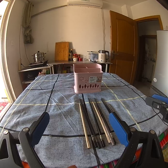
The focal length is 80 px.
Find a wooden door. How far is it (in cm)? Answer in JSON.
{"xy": [123, 46], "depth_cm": 131.5}
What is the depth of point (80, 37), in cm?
150.3
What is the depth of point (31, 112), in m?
0.277
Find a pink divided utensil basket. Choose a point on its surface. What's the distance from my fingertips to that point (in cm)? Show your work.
Where the fingertips would meet: at (79, 111), depth ~ 13.1 cm
Pink divided utensil basket: at (88, 78), depth ~ 39.0 cm
Ahead = object depth - fingertip depth = 39.0 - 13.1 = 25.9 cm
Right of the fingertips ~ 4.2 cm
Down from the fingertips ~ -9.5 cm
Total distance = sqrt(ahead**2 + right**2 + down**2) = sqrt(25.9**2 + 4.2**2 + (-9.5)**2) = 27.9 cm
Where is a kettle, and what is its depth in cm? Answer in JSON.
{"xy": [103, 56], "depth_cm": 130.9}
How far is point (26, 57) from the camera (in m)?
1.379
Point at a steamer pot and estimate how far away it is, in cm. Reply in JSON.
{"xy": [39, 57], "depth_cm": 130.6}
